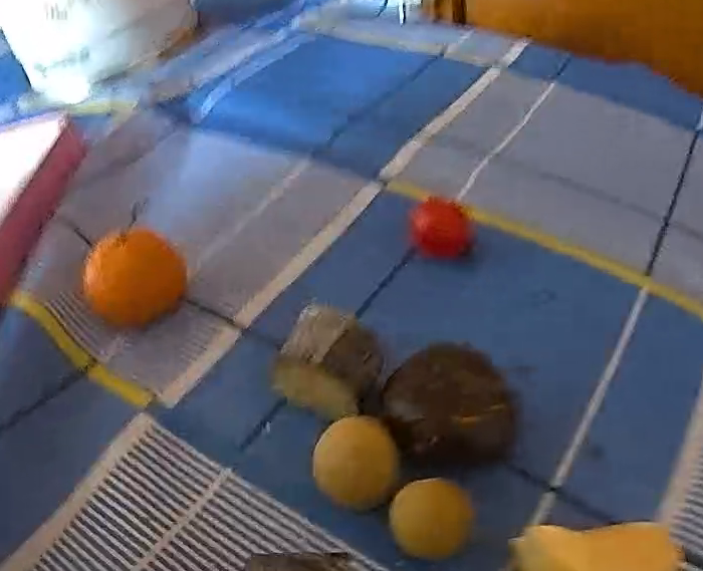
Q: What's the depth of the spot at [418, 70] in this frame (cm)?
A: 38.4 centimetres
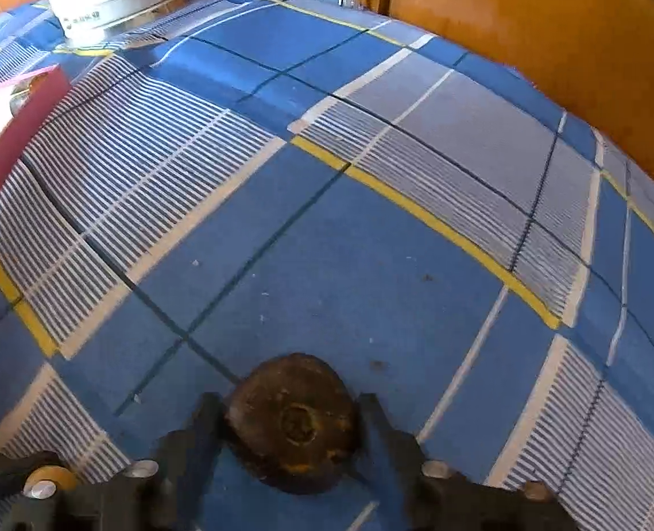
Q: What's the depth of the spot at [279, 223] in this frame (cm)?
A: 15.3 centimetres
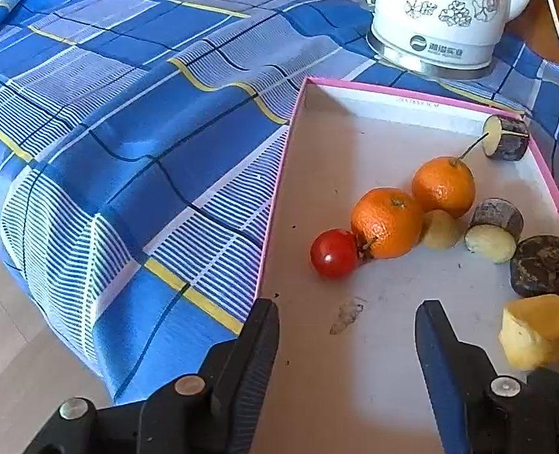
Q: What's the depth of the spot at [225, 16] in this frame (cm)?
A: 44.7 centimetres
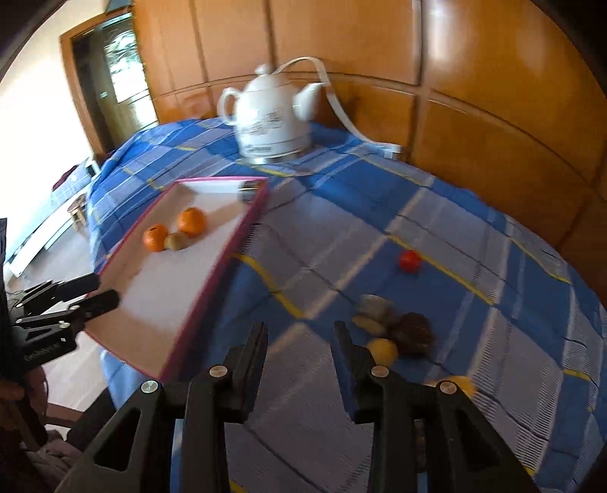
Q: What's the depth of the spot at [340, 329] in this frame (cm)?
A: 10.8 centimetres
